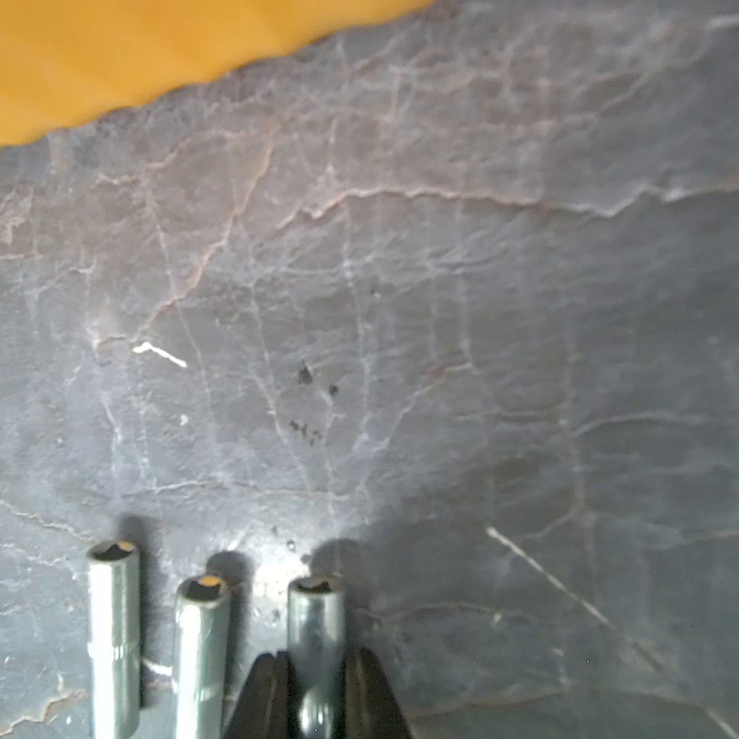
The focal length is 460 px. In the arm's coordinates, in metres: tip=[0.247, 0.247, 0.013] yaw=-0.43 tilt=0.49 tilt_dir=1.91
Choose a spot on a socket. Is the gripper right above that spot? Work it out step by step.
Socket: pixel (315, 617)
Where the gripper would land: (316, 675)
Offset right in the image ≈ 0.001 m
Offset up in the image ≈ 0.015 m
Image right, in the arm's axes = (cos(yaw), sin(yaw)) = (cos(-0.43), sin(-0.43)) = (0.909, -0.417)
Image up, in the arm's axes = (-sin(yaw), cos(yaw)) = (0.417, 0.909)
Move = offset right · image right + offset up · image up = 0.001 · (0.909, -0.417) + 0.015 · (0.417, 0.909) = (0.007, 0.013) m
Target = tip + move = (0.247, 0.247) + (0.007, 0.013) = (0.254, 0.260) m
Distance to move = √(0.007² + 0.013²) = 0.015 m
Lined up (within 0.02 m)? 0.015 < 0.02, so yes
